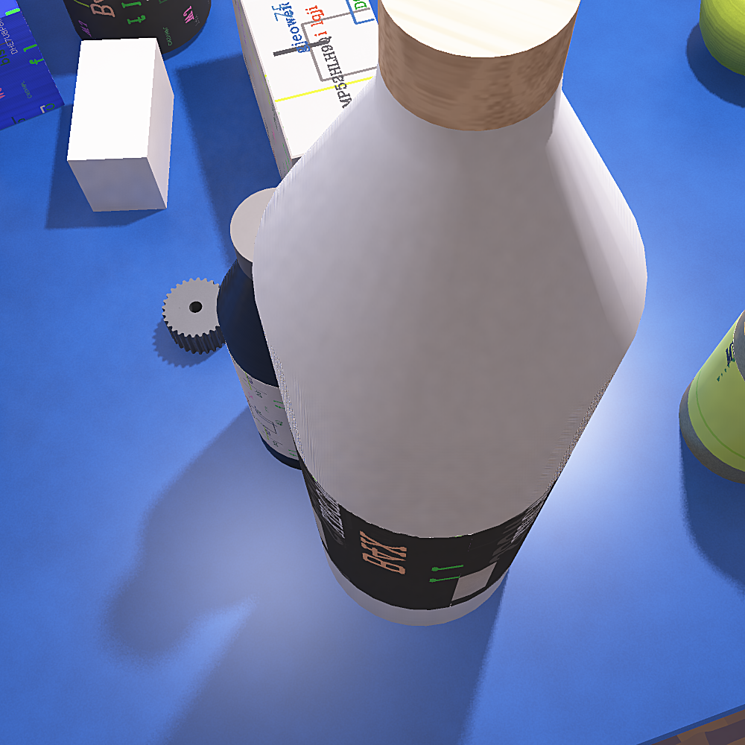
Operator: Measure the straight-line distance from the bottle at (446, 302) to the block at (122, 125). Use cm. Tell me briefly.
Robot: approx 34.1 cm
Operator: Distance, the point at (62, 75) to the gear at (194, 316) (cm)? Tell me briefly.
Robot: My estimate is 19.2 cm.
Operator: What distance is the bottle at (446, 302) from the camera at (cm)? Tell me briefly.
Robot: I'd estimate 16.8 cm.
